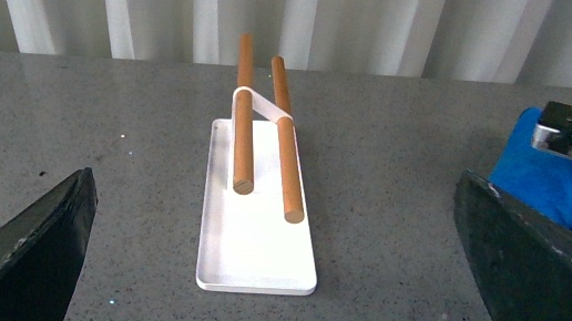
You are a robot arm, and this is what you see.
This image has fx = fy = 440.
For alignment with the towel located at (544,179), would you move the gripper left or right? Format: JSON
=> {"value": "right"}
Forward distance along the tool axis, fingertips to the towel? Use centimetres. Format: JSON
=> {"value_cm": 23.0}
